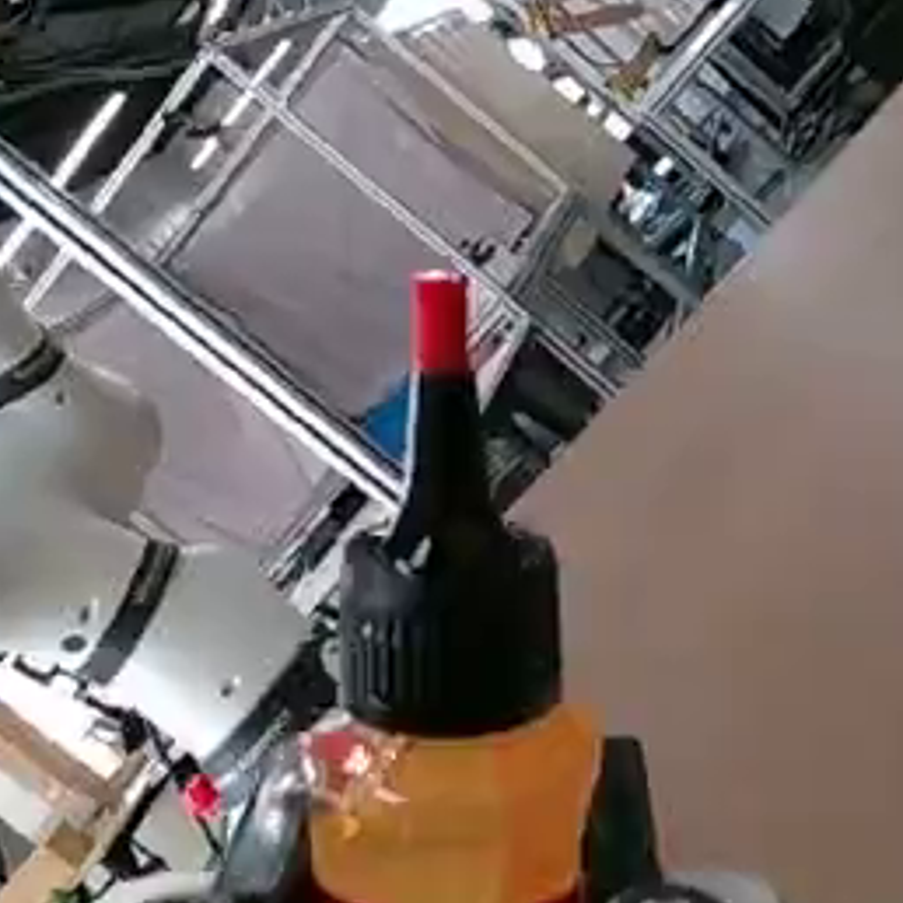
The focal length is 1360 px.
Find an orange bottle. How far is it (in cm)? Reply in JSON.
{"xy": [453, 757], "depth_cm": 12.6}
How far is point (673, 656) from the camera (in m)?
0.74
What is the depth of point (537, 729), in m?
0.13
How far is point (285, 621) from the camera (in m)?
0.85
